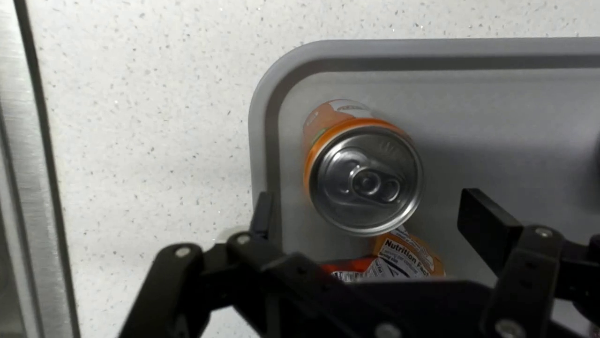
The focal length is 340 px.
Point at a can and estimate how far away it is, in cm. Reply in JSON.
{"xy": [363, 167], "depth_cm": 15.3}
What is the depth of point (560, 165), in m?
0.27
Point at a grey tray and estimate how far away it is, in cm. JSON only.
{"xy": [492, 100], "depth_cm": 25.1}
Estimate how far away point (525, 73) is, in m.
0.25
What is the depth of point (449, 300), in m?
0.09
